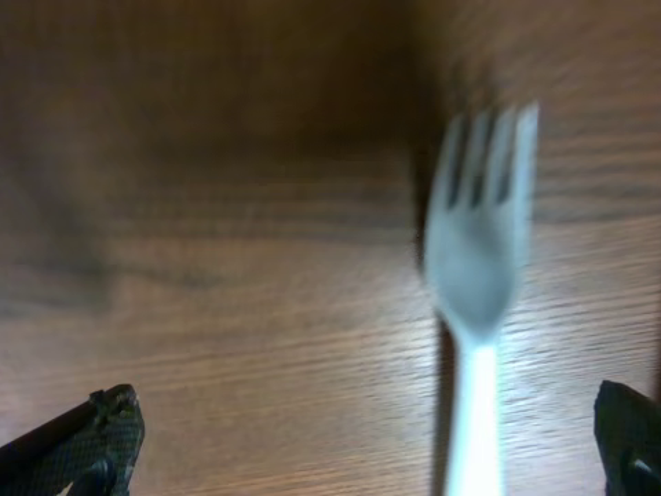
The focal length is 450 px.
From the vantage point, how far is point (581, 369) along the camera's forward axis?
0.133 m

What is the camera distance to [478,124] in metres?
0.105

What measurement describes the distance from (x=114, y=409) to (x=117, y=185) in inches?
2.02

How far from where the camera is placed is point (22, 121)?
0.339 ft

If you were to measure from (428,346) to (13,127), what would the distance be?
116 millimetres

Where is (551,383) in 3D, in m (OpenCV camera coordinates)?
(0.069, 0.042, 0.134)

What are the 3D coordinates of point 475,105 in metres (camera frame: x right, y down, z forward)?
(0.035, -0.034, 0.104)

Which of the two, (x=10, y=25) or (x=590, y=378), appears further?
(x=590, y=378)

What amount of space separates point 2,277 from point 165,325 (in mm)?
41

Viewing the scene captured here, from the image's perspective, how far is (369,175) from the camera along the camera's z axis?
109 millimetres

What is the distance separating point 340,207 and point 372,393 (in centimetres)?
5.8

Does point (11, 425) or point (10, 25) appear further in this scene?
point (11, 425)

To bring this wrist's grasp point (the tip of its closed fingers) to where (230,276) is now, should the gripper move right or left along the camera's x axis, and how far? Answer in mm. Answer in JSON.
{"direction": "left", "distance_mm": 31}

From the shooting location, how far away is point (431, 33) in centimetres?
9.8

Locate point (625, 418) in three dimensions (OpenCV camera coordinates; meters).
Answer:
(0.056, 0.032, 0.081)

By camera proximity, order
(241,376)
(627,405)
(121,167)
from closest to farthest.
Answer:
1. (627,405)
2. (121,167)
3. (241,376)

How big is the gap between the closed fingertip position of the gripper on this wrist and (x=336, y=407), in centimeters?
4.2

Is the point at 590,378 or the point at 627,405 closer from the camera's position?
the point at 627,405

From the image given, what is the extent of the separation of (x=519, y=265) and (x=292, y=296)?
2.43 inches

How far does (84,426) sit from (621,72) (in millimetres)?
136

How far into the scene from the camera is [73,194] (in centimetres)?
11.0

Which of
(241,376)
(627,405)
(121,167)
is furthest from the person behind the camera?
(241,376)

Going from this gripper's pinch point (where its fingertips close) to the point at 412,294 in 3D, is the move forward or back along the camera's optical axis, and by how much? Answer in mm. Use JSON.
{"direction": "forward", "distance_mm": 27}

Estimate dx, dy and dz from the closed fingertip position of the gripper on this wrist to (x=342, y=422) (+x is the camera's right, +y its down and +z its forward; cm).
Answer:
(-0.2, 1.9, 4.2)

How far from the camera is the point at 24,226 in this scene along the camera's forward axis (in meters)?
0.112

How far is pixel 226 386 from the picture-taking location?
0.130m

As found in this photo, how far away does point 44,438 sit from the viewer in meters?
0.072
